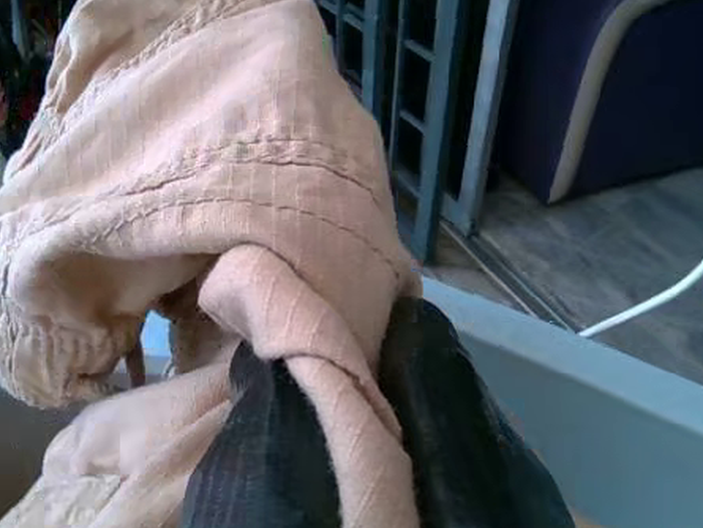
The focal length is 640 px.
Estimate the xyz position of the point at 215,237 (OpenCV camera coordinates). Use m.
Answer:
(-0.017, -0.003, 0.079)

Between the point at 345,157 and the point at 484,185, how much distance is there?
1.220 meters

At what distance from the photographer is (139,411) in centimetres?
11.5

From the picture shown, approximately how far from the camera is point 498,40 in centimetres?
110.8

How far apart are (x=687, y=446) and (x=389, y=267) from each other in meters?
0.207

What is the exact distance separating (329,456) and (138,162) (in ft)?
0.235

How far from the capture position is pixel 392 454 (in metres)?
0.060

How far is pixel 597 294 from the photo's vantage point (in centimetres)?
116.7

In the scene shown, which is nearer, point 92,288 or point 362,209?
point 362,209

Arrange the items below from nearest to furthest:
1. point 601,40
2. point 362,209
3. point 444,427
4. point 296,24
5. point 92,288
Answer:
point 444,427
point 362,209
point 92,288
point 296,24
point 601,40

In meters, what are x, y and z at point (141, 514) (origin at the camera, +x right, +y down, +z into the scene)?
(-0.028, 0.034, 0.083)

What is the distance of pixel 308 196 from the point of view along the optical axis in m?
0.081

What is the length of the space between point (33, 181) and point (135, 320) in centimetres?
3.8

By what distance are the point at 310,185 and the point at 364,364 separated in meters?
0.027

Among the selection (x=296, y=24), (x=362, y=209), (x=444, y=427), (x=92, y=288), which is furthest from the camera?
(x=296, y=24)

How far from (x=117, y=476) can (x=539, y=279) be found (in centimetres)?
115.4

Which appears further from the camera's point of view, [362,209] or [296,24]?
[296,24]

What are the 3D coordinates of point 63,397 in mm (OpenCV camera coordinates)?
(-60, 28, 127)

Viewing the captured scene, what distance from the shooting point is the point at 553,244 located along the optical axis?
4.200ft

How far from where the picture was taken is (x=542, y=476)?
2.60 inches

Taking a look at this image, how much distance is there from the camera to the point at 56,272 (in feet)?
0.353

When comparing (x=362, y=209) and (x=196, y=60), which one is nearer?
(x=362, y=209)

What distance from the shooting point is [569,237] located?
129.2 centimetres
